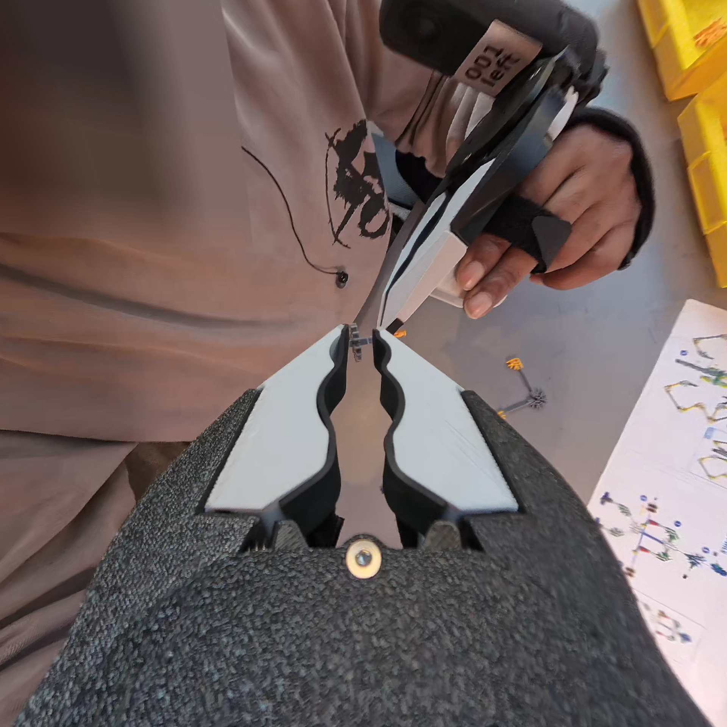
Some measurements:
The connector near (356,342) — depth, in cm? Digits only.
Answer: 15
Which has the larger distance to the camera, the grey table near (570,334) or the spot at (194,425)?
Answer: grey table near (570,334)
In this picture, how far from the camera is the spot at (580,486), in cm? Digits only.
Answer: 35
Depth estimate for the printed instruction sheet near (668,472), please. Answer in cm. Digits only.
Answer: 34
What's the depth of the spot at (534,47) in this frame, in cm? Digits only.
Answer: 15
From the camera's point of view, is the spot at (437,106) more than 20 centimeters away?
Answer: yes
